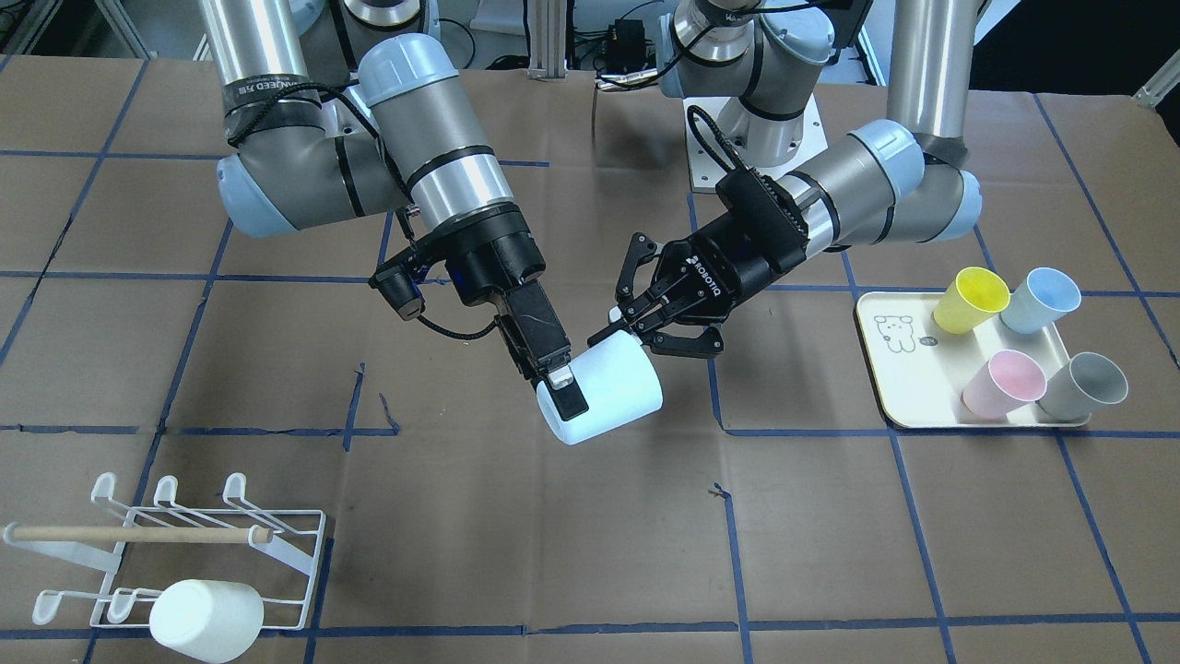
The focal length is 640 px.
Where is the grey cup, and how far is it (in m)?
(1088, 384), 0.882 m
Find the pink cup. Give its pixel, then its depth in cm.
(1011, 380), 88.0 cm
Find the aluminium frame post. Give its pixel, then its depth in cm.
(548, 18), 109.3 cm
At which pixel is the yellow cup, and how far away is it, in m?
(974, 296), 0.935 m
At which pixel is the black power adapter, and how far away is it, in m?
(630, 48), 2.218 m
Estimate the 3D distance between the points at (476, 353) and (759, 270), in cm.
48.5
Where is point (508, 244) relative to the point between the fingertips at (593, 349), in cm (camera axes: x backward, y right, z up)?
4.9, -6.6, 8.2
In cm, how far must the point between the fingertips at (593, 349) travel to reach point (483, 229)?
13.6
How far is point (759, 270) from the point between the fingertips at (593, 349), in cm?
15.4
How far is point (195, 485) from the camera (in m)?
0.797
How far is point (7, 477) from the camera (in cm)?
79.4
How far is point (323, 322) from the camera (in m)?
0.921
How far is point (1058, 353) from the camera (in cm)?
94.2
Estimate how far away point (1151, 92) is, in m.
1.221
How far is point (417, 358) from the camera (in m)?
0.900
